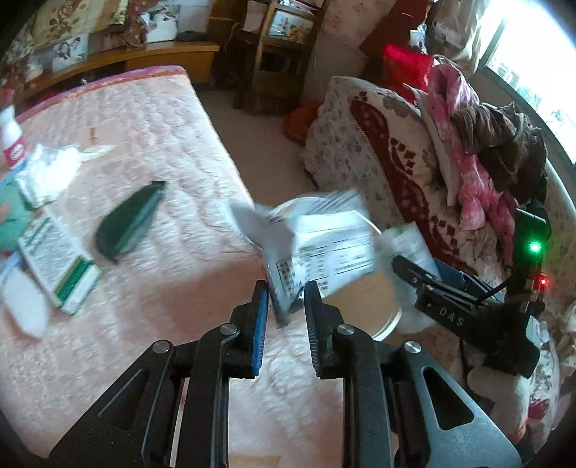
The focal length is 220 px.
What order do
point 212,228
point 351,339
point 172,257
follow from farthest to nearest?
point 212,228
point 172,257
point 351,339

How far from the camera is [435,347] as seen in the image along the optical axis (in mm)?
520

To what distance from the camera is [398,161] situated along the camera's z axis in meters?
0.541

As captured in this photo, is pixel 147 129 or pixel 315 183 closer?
pixel 147 129

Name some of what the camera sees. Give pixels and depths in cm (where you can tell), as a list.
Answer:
- cream bucket (391, 317)
- silver printed snack wrapper (317, 248): 12.2 cm
- dark green packet (130, 221): 14.8 cm
- green-and-white box (58, 266)
- pink-clothed table (162, 144): 24.3 cm
- white bottle (11, 140)

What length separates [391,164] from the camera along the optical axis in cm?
55.8

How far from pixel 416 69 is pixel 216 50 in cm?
105.2

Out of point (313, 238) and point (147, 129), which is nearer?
point (313, 238)

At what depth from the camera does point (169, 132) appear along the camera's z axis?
0.261 m

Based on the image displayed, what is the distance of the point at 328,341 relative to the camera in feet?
0.246

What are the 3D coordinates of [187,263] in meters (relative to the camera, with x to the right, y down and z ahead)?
(-0.082, 0.024, 0.173)

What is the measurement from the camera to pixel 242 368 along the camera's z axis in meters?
0.064

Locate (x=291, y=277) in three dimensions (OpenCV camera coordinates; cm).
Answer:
(0.3, 2.2, 11.5)

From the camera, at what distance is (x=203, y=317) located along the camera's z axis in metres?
0.152

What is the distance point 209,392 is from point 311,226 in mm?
94

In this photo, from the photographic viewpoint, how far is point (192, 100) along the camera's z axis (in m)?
0.333

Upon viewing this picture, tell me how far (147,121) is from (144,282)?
0.858 feet

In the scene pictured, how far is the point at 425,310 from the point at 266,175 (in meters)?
0.885
